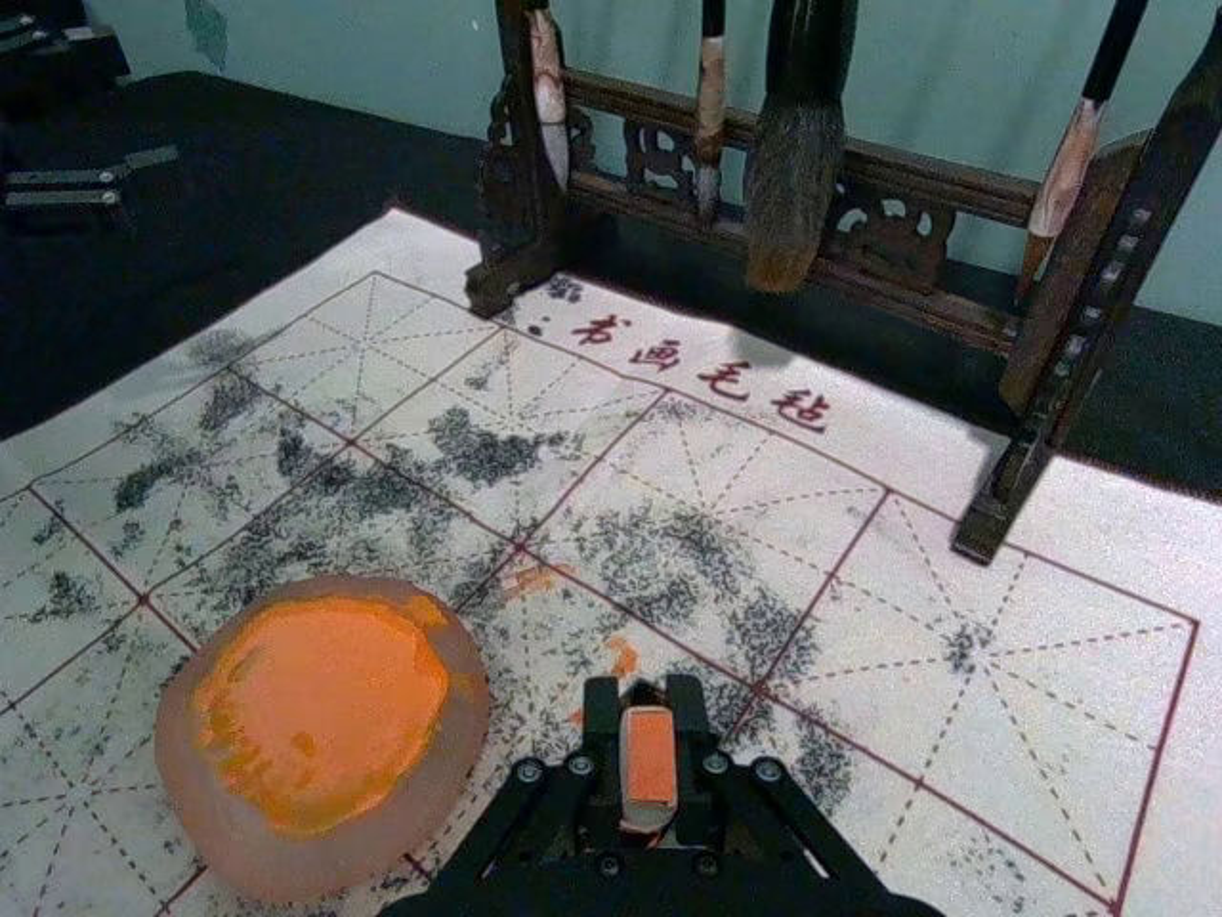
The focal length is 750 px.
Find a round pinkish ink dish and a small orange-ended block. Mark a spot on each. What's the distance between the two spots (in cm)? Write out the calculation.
Round pinkish ink dish: pixel (434, 776), depth ≈ 20.7 cm
Small orange-ended block: pixel (652, 759), depth ≈ 13.8 cm
Difference in the image plane ≈ 6.5 cm
Depth difference = 20.7 - 13.8 = 6.9 cm
Total distance = √(difference in the image plane² + depth difference²) = √(6.5² + 6.9²) = 9.5 cm
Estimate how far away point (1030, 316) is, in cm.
23.8
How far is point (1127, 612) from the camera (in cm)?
23.8
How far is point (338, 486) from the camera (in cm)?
30.8
